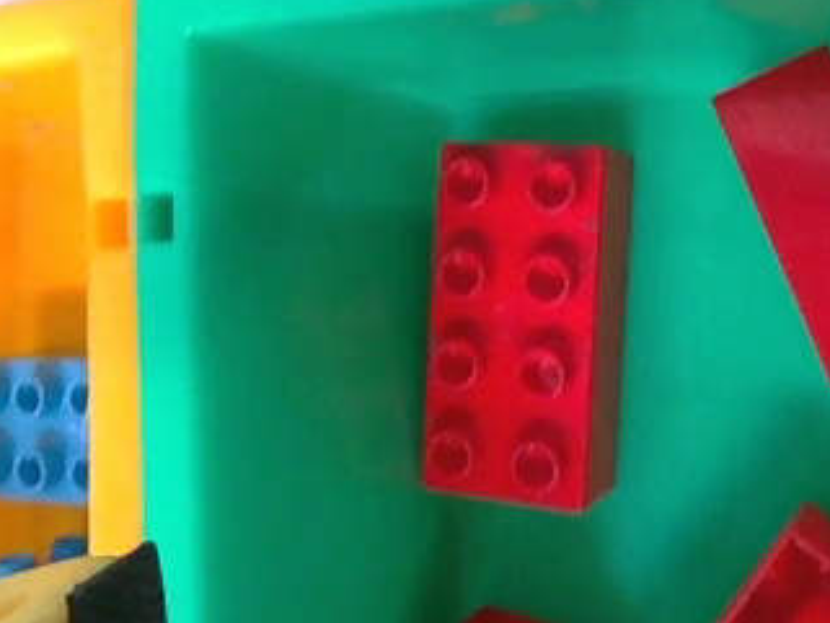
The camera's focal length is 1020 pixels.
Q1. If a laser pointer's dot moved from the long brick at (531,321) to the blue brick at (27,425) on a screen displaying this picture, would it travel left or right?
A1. left

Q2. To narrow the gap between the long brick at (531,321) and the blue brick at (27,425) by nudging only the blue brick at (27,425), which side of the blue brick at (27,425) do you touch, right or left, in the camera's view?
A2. left

